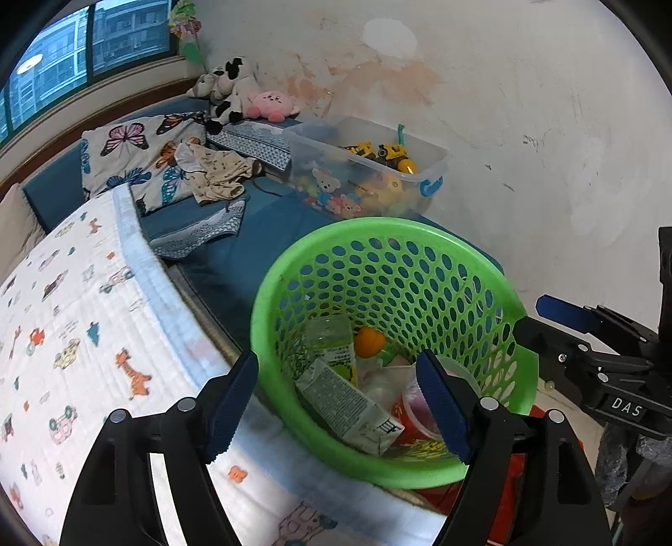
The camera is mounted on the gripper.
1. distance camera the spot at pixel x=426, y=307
35.0 cm
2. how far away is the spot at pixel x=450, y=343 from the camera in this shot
33.3 cm
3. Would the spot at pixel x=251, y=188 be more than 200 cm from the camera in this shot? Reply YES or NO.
NO
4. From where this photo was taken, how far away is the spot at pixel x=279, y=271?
22.7 cm
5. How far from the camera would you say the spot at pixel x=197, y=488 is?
3.7 cm
